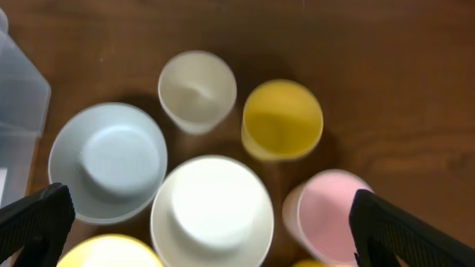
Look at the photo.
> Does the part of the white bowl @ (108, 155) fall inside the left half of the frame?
Yes.
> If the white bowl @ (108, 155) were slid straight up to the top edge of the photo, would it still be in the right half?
No.
